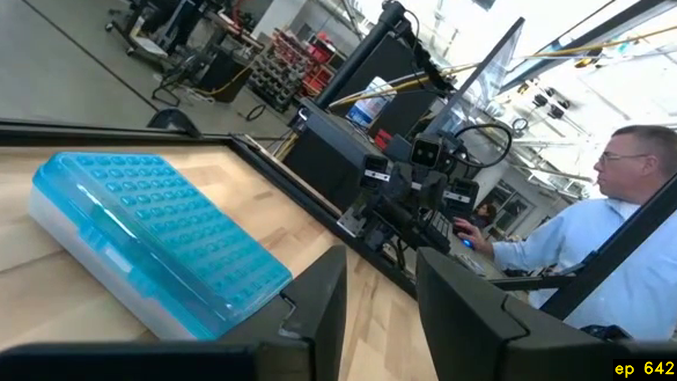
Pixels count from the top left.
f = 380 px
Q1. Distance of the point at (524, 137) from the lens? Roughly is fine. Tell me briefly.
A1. Looks like 14 feet.

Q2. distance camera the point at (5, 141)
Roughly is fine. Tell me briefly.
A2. The camera is 1 foot from the point at (5, 141).

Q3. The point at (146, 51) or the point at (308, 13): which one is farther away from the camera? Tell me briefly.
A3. The point at (308, 13), it's more distant.

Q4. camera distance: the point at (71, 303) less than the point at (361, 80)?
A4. Yes

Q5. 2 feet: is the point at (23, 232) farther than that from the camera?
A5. No

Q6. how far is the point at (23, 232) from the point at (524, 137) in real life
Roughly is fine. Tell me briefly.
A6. Estimated: 15 feet.

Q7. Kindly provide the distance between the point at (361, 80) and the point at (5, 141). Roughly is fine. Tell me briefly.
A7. I get 3 feet.

